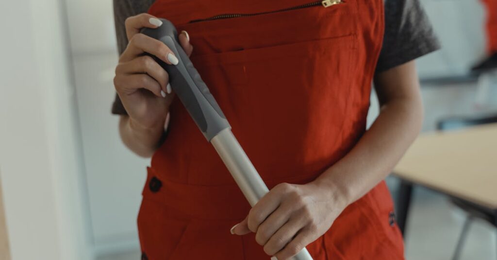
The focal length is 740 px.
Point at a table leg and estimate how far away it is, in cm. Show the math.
Pixel: (404, 204)
Edges: (402, 235), (405, 180)
Size in pixels = √((405 − 402)² + (235 − 180)²) = 55 px
True size ≈ 16.1 cm
Depth = focal length × true size / size in pixels = 740 × 16.1 / 55 = 216.6 cm
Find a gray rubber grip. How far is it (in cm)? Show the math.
Pixel: (189, 83)
Edges: (158, 27), (216, 133)
Size in pixels = √((216 − 158)² + (133 − 27)²) = 121 px
True size ≈ 16.4 cm
Depth = focal length × true size / size in pixels = 740 × 16.4 / 121 = 100.3 cm
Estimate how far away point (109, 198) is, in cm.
290.2
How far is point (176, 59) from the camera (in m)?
1.00
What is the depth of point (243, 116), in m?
1.07
